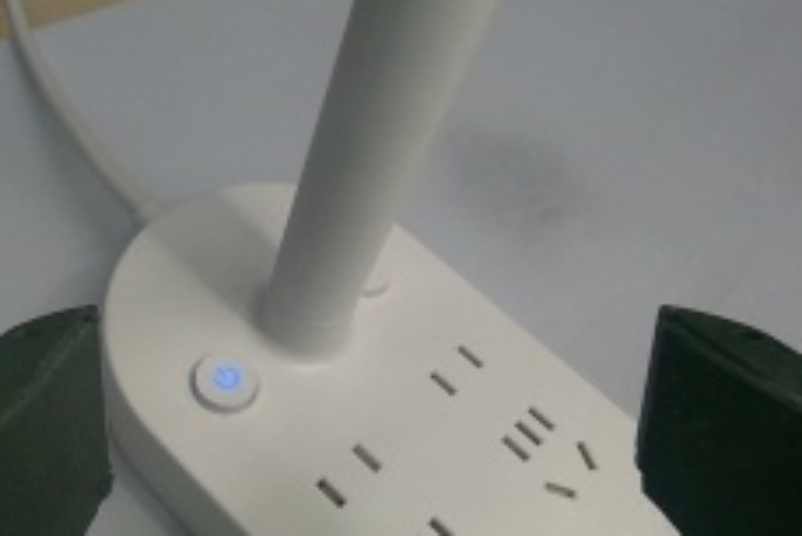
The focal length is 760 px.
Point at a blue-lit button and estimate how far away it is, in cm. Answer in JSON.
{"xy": [225, 380], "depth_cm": 18.0}
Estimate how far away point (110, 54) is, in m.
0.29
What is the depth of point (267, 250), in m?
0.21
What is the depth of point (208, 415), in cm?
17.7
